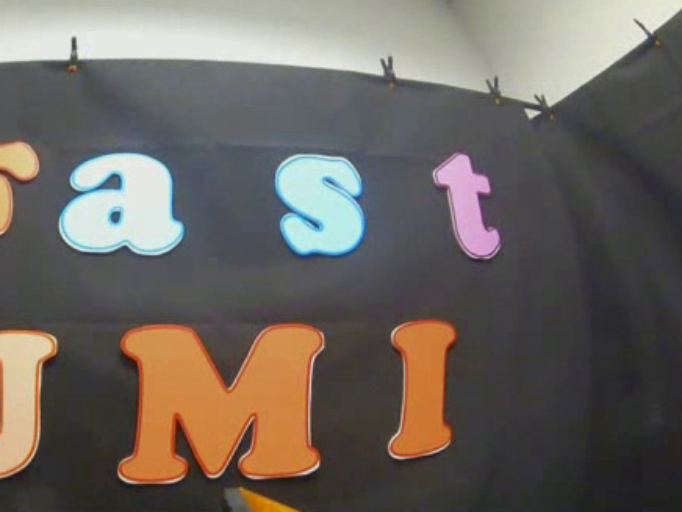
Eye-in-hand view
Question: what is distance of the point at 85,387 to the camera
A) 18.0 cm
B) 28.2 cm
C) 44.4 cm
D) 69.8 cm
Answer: D)

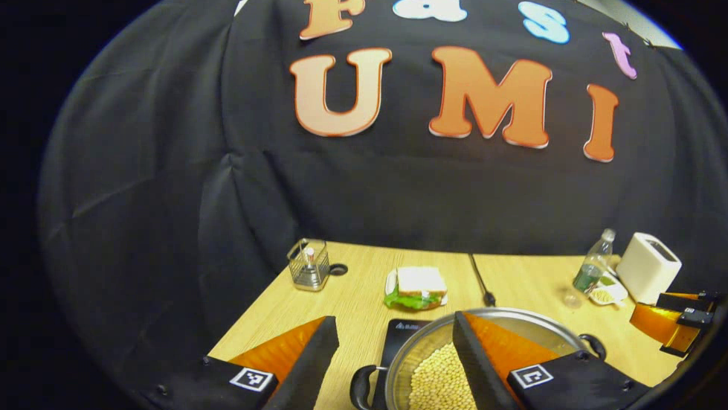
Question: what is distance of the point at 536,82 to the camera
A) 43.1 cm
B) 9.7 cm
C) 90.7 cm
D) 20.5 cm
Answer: A)

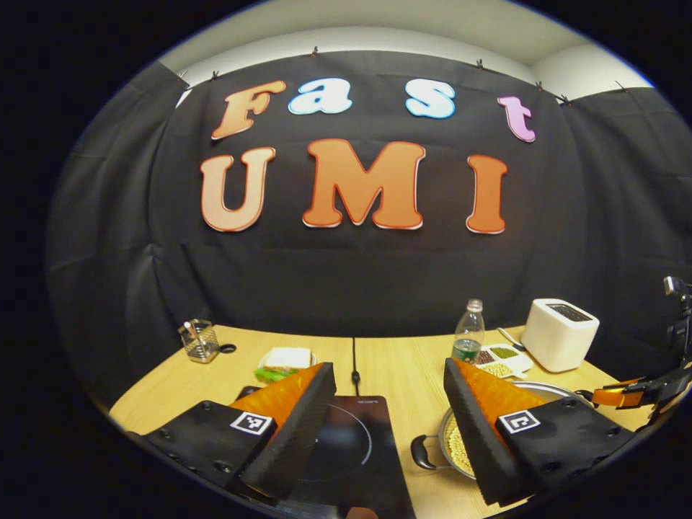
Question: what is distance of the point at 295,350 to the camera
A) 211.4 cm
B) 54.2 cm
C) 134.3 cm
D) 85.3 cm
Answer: B)

